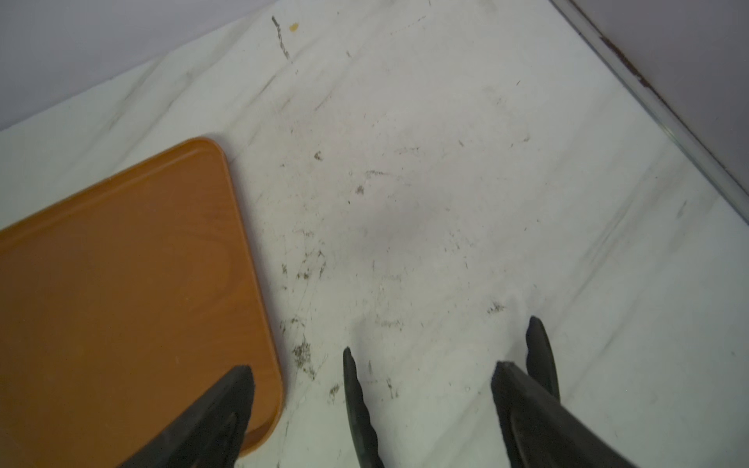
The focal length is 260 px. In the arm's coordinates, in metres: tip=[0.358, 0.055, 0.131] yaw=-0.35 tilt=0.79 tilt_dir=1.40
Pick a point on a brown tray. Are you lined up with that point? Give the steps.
Brown tray: pixel (134, 311)
Where the gripper would land, going straight down: (394, 344)
Offset right in the image ≈ -0.233 m
Offset up in the image ≈ 0.025 m
Image right, in the arm's axes = (cos(yaw), sin(yaw)) = (cos(-0.35), sin(-0.35)) = (0.939, -0.343)
Image up, in the arm's axes = (-sin(yaw), cos(yaw)) = (0.343, 0.939)
Move = offset right × image right + offset up × image up = -0.233 × (0.939, -0.343) + 0.025 × (0.343, 0.939) = (-0.210, 0.103) m
New position = tip + move = (0.358, 0.055) + (-0.210, 0.103) = (0.148, 0.158) m
Distance to move = √((-0.210)² + 0.103²) = 0.234 m
Lined up (within 0.02 m)? 0.234 ≥ 0.02, so no
